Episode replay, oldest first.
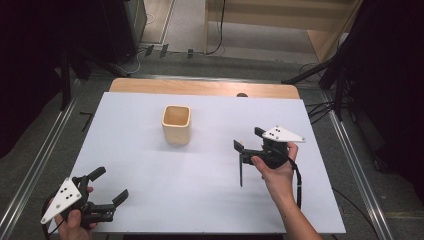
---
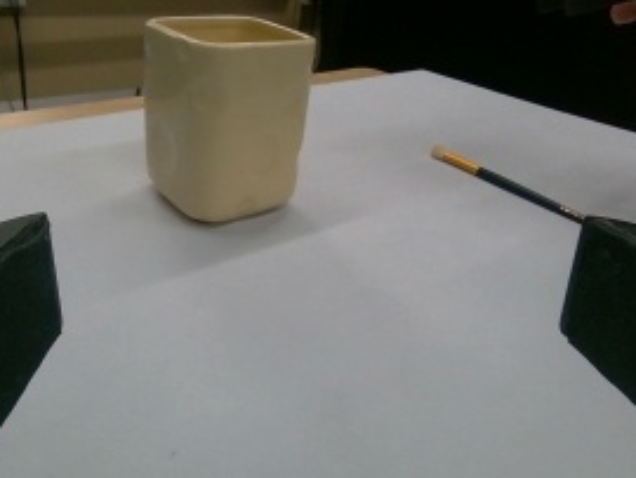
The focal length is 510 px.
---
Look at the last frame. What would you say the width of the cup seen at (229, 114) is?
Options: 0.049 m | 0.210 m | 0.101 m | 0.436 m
0.101 m
